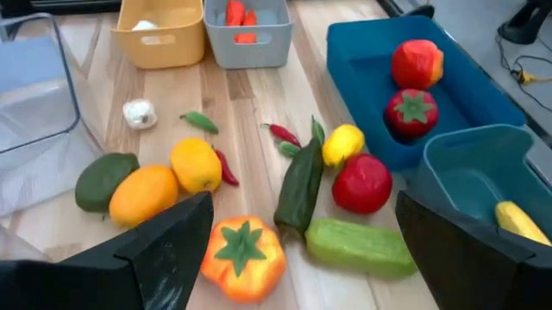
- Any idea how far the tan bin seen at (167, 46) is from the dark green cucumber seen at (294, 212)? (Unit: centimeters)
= 33.0
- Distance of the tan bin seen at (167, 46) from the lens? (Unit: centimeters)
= 43.9
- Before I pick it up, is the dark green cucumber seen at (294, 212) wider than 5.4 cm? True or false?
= false
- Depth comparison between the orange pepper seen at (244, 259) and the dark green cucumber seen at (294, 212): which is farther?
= dark green cucumber
